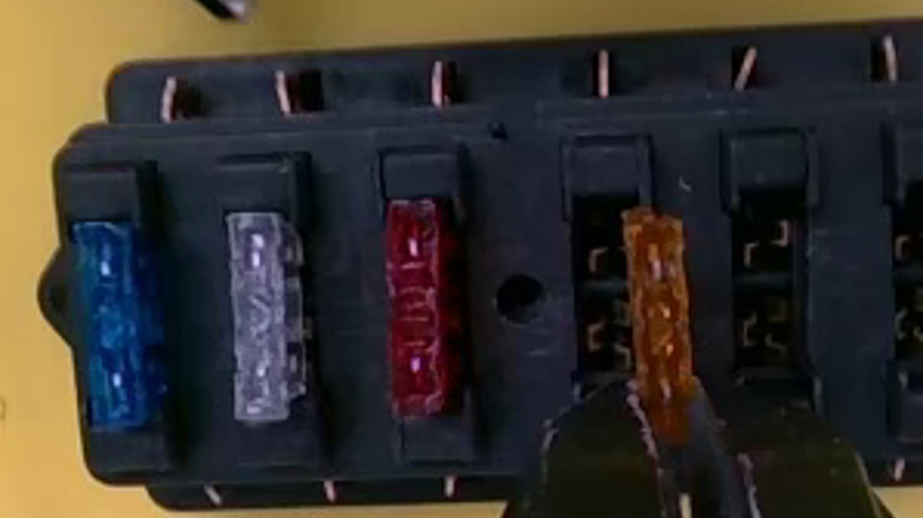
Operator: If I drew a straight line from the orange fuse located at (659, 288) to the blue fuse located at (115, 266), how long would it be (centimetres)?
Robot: 5.1 centimetres
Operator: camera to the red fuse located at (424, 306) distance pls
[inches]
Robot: 4.4 inches
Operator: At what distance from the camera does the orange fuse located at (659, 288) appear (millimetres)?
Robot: 107 millimetres
